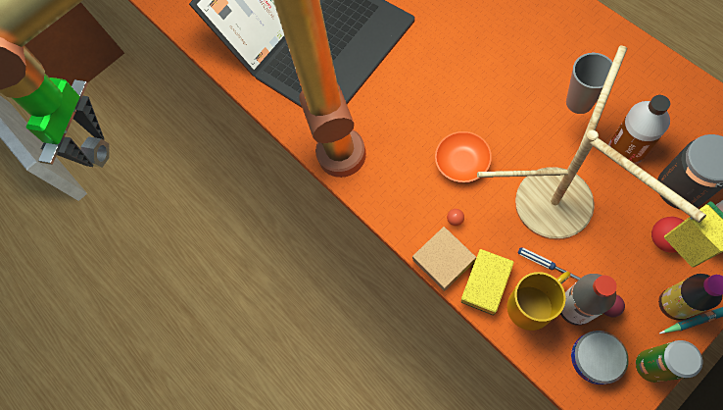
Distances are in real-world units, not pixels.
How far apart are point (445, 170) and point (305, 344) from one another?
0.913 meters

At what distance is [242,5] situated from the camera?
3.743ft

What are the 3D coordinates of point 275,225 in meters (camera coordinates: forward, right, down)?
(1.908, -0.290, 0.068)

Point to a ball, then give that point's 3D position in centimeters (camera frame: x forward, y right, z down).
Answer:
(456, 217), at (101.5, 17.2, 2.2)

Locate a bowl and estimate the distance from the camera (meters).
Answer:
(462, 156), 1.085 meters

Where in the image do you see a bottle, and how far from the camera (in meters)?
(693,295), 0.834 meters

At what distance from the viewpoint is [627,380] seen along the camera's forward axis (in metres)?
0.912

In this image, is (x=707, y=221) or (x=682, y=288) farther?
(x=682, y=288)

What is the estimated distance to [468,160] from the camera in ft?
3.545

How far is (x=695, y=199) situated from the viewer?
94.5 cm

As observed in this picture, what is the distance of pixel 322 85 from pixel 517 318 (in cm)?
49.1

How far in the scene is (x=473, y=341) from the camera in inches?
66.66

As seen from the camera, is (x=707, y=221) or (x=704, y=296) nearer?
(x=707, y=221)

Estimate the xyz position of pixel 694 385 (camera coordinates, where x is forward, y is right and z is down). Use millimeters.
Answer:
(1573, 958, 521)

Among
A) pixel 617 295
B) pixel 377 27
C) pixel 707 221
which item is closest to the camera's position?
pixel 707 221

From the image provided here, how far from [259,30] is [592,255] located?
0.795 meters

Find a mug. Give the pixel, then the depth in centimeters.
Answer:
(537, 300), 97.2 centimeters

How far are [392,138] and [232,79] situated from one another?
14.81 inches

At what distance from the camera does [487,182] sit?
3.490 ft

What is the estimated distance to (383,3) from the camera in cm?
122.5

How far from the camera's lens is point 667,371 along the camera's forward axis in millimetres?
802
